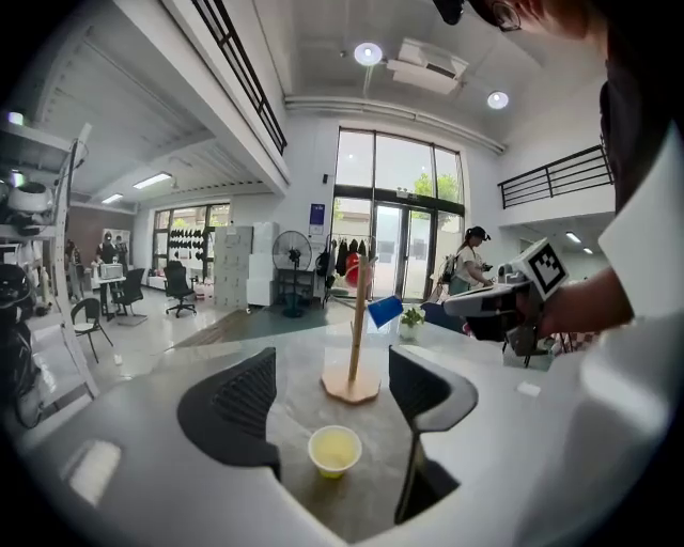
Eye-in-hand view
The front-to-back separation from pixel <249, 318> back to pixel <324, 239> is 0.88 meters.
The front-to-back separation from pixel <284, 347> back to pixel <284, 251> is 2.54 meters.
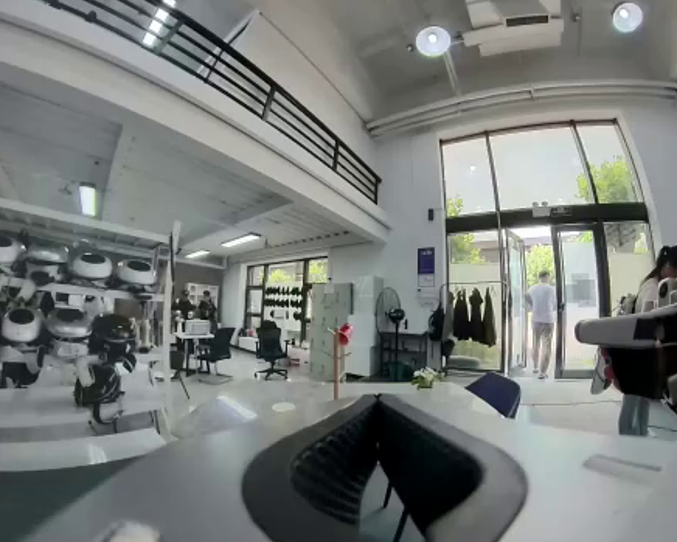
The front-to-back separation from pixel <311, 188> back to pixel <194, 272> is 2.45 meters.
